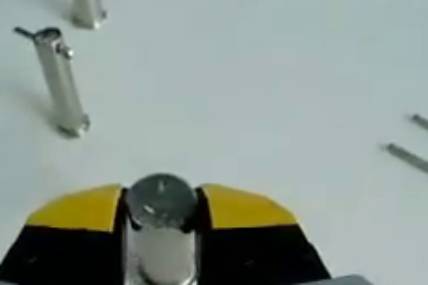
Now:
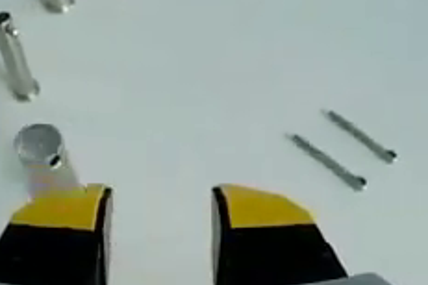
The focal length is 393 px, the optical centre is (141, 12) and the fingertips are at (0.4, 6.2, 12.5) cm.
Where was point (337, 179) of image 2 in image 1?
out of view
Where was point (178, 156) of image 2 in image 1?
[261, 174]
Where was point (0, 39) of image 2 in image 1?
[47, 62]
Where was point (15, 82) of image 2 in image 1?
[61, 114]
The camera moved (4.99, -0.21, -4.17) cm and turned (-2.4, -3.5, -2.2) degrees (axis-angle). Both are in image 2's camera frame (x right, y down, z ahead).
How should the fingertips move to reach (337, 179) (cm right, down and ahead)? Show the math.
In image 1: out of view, so can't triangulate
Depth by eye ~ 17.9 cm
Right of the camera ~ 10.5 cm
Down from the camera ~ 9.0 cm
Offset = (right, down, depth) - fingertips = (10.5, 9.0, 17.9) - (0.4, 6.2, 12.5) = (10.1, 2.8, 5.4) cm
Between the fingers? no
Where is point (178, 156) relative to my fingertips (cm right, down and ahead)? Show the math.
In image 1: (261, 174)
Lens distortion: too large to triangulate
Depth by eye ~ 20.4 cm
Right of the camera ~ 2.0 cm
Down from the camera ~ 7.9 cm
Offset = (right, down, depth) - fingertips = (2.0, 7.9, 20.4) - (0.4, 6.2, 12.5) = (1.6, 1.7, 7.9) cm
Between the fingers? no
